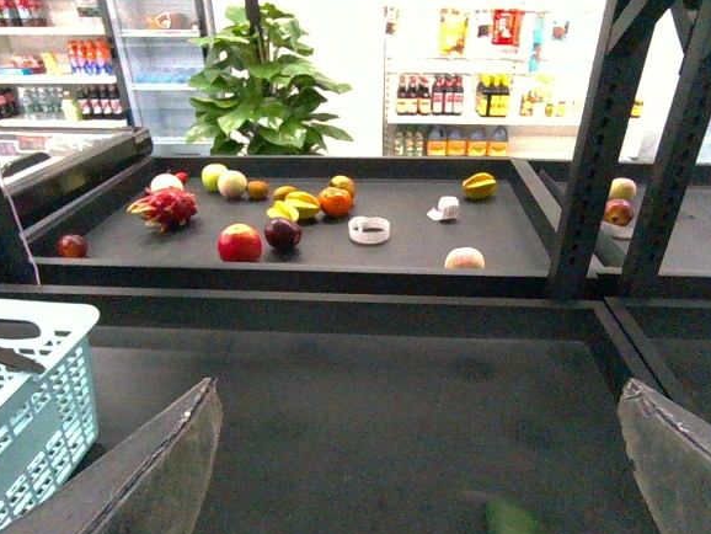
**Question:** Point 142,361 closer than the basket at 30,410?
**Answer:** no

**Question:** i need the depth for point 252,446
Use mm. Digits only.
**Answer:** 637

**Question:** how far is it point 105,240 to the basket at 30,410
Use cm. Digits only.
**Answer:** 78.0

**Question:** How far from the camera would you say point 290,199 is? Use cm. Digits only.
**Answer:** 126.7

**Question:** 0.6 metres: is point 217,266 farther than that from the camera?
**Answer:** yes

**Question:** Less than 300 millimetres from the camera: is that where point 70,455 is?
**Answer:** no

